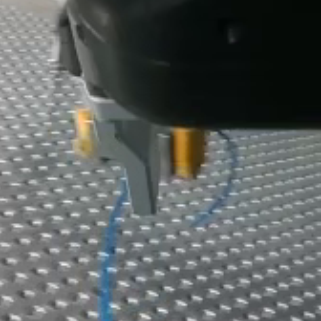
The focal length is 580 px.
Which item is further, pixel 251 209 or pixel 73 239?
pixel 251 209

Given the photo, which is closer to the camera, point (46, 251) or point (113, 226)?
point (46, 251)

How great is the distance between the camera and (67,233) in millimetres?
418

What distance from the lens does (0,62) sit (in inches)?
23.05

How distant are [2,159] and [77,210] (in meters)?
0.08

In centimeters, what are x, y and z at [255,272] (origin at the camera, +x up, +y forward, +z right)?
(-8.3, 42.5, 7.0)

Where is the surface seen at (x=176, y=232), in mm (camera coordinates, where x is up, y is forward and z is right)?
(-55, 441, 12)

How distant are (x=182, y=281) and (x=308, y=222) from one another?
14.5 cm

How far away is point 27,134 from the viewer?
1.640 feet

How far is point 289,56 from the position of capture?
0.08 metres

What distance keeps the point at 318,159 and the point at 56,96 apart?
265 mm

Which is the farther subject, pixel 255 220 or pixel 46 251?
pixel 255 220

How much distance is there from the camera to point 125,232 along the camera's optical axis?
16.97 inches

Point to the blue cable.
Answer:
(110, 285)

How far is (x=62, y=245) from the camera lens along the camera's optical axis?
0.40 meters

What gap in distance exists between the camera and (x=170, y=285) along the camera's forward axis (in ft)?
1.30

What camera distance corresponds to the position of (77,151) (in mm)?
496

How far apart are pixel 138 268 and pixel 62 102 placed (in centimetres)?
21.3
